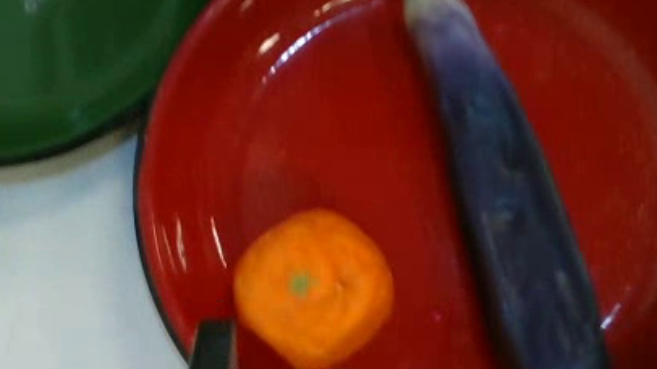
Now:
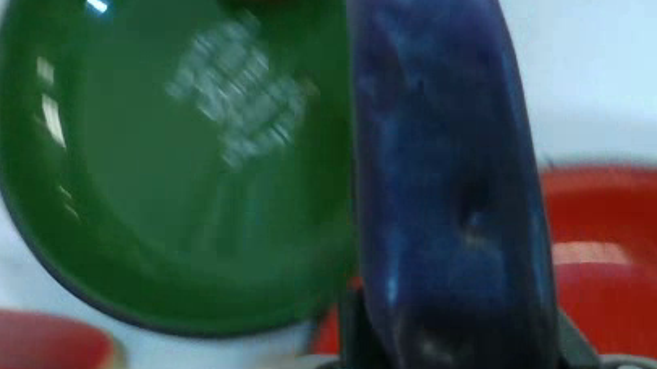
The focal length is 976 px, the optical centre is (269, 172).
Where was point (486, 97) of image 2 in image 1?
moved
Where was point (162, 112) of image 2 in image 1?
out of view
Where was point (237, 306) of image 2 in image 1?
[63, 129]
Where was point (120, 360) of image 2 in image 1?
out of view
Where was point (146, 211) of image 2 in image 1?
out of view
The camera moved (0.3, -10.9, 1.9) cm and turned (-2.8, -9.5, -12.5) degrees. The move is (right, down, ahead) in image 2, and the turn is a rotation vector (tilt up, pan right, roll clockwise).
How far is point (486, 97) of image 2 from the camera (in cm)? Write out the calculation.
Same point in image 1: it moved, so can't triangulate
Depth ≈ 15.4 cm
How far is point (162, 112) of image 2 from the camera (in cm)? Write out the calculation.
Same point in image 1: out of view, so can't triangulate
Depth ≈ 45.8 cm
